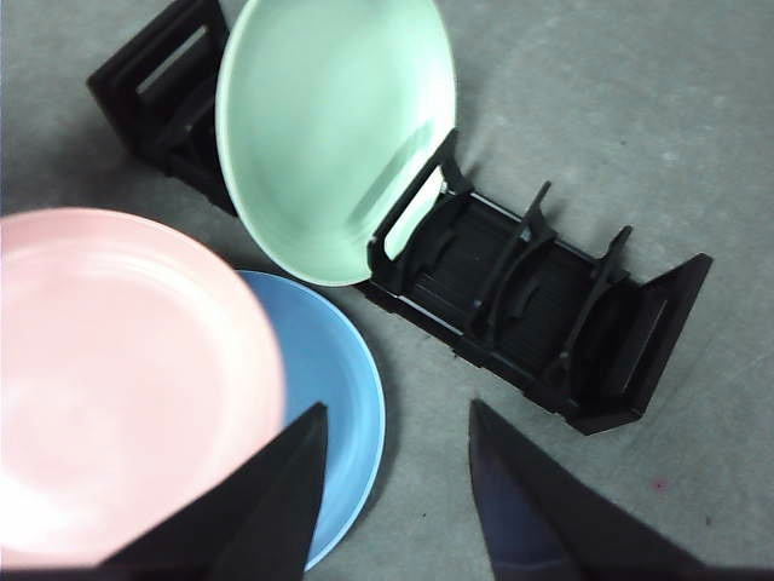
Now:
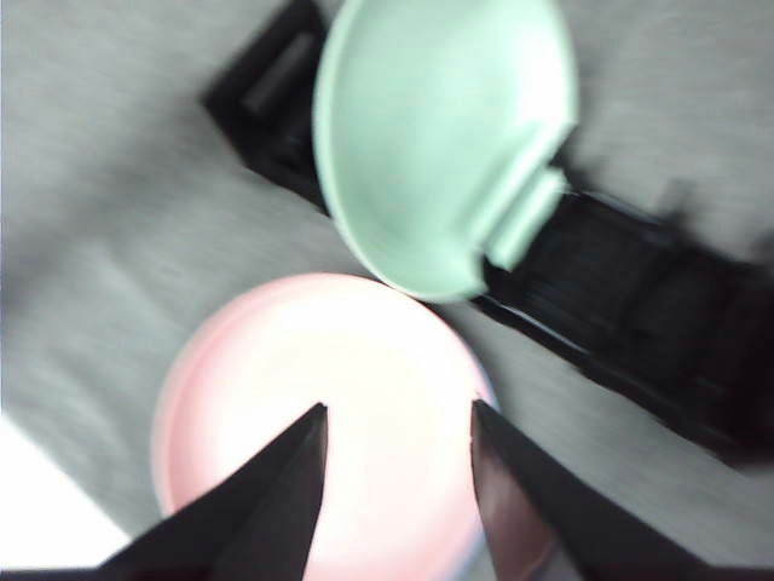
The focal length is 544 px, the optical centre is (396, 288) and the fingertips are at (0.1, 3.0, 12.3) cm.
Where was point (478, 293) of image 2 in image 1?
[363, 279]
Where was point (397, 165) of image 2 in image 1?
[295, 157]
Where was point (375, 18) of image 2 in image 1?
[282, 13]
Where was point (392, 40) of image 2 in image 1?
[296, 36]
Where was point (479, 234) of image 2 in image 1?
[372, 228]
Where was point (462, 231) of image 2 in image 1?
[356, 225]
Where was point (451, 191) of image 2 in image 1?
[347, 188]
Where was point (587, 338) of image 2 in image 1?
[460, 321]
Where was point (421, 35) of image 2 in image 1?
[322, 35]
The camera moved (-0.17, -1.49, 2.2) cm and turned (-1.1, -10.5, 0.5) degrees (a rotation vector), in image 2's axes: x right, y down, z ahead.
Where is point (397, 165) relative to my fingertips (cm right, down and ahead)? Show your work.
Match in image 1: (295, 157)
Lens distortion: small
Without the rotation = (295, 157) rotated by (1.1, 10.5, -0.5) degrees = (394, 149)
Disparity in y = 149 - 165 = -16 px
Pixels from centre = 149 - 288 = -139 px
Depth = (focal length · move down - pixels from centre · move ahead) / disparity = (544 · (-1.49) - (-139) · 2.2) / (-16) = (-810.56 - (-305.8)) / (-16) = -504.76 / (-16) = 31.5 cm
Right of the camera = (x - centre x) · depth / focal length = (397 - 396) · 31.5 / 544 = 0.1 cm
Down from the camera = (y - centre y) · depth / focal length = (165 - 288) · 31.5 / 544 = -7.1 cm
From the fingertips = (right, down, depth) - fingertips = (0.1, -7.1, 31.5) - (0.1, 3.0, 12.3) = (0.0, -10.1, 19.2) cm
Between the fingers? no
